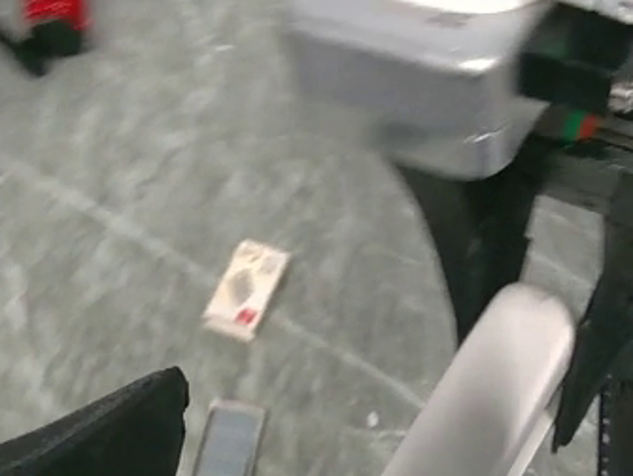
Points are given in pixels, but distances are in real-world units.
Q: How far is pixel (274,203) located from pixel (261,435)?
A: ~15.3 cm
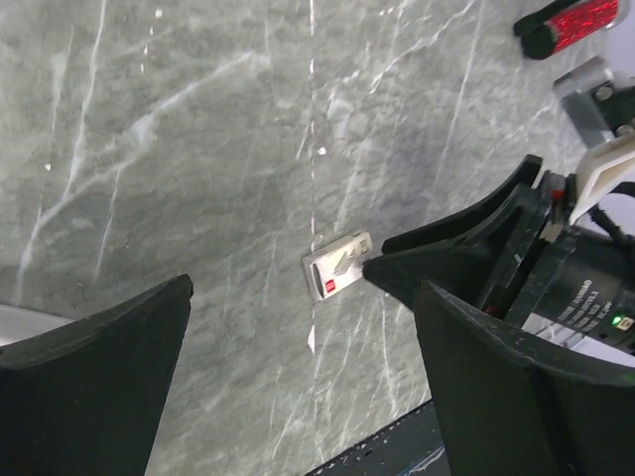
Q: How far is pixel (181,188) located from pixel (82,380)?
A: ~15.0 cm
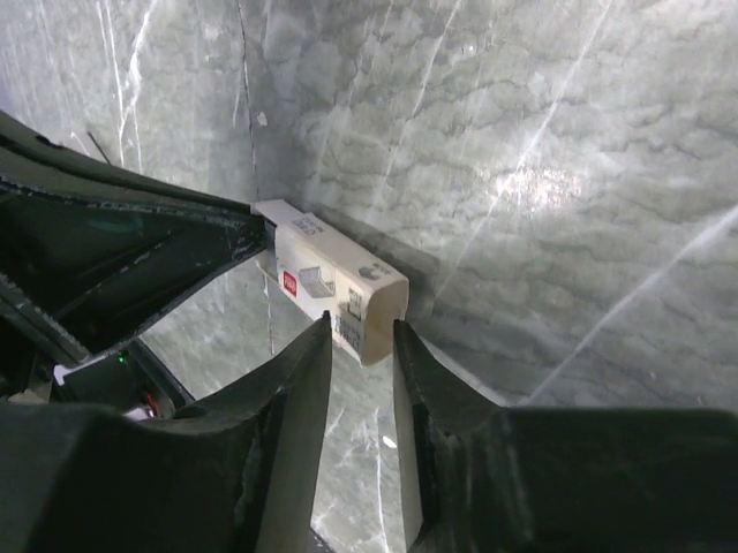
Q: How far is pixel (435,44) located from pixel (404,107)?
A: ~1.9 cm
